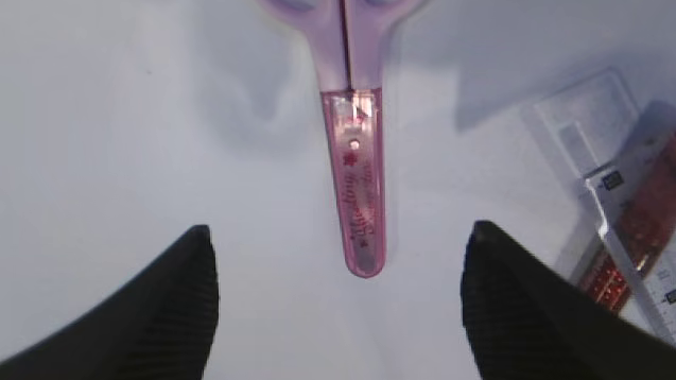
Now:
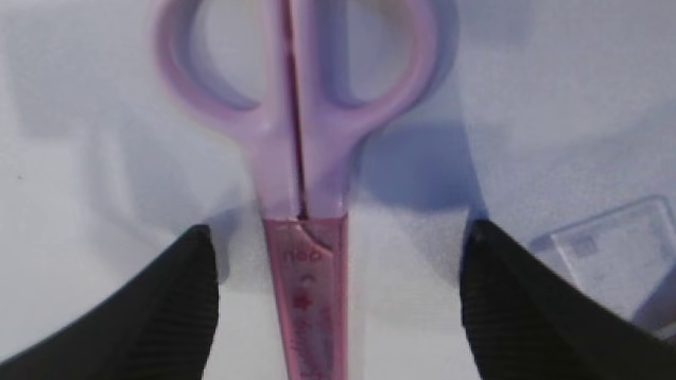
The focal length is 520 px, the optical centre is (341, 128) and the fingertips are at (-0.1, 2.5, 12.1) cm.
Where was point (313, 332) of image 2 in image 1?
[359, 186]
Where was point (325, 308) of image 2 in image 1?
[367, 164]
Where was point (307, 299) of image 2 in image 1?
[353, 157]
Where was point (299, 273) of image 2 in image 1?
[348, 136]
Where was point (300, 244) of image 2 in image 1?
[348, 112]
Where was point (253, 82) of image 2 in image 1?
out of view
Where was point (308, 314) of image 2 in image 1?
[355, 170]
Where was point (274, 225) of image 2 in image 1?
[329, 96]
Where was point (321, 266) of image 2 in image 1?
[363, 130]
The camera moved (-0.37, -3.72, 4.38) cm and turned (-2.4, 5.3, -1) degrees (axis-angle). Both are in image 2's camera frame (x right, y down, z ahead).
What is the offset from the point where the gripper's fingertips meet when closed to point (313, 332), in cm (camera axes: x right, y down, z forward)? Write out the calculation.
Match in image 1: (359, 186)
Lens distortion: small
Without the rotation = (359, 186) rotated by (2.4, -5.3, 1) degrees = (310, 164)
Parallax in y = 164 - 332 = -168 px
Pixels from centre = 164 - 128 = 36 px
Depth = (focal length · move down - pixels from centre · move ahead) / parallax = (520 · (-3.72) - 36 · 4.38) / (-168) = (-1934.4 - 157.68) / (-168) = -2092.08 / (-168) = 12.5 cm
Right of the camera = (x - centre x) · depth / focal length = (313 - 341) · 12.5 / 520 = -0.7 cm
Down from the camera = (y - centre y) · depth / focal length = (332 - 128) · 12.5 / 520 = 4.9 cm
From the fingertips = (right, down, depth) - fingertips = (-0.7, 4.9, 12.5) - (-0.1, 2.5, 12.1) = (-0.6, 2.4, 0.4) cm
Between the fingers? no
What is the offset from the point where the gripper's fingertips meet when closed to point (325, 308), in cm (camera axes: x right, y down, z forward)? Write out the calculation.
Match in image 1: (367, 164)
Lens distortion: small
Without the rotation = (367, 164) rotated by (2.4, -5.3, 1) degrees = (318, 142)
Parallax in y = 142 - 308 = -166 px
Pixels from centre = 142 - 128 = 14 px
Depth = (focal length · move down - pixels from centre · move ahead) / parallax = (520 · (-3.72) - 14 · 4.38) / (-166) = (-1934.4 - 61.32) / (-166) = -1995.72 / (-166) = 12.0 cm
Right of the camera = (x - centre x) · depth / focal length = (325 - 341) · 12.0 / 520 = -0.4 cm
Down from the camera = (y - centre y) · depth / focal length = (308 - 128) · 12.0 / 520 = 4.2 cm
From the fingertips = (right, down, depth) - fingertips = (-0.4, 4.2, 12.0) - (-0.1, 2.5, 12.1) = (-0.3, 1.7, -0.1) cm
Between the fingers? maybe
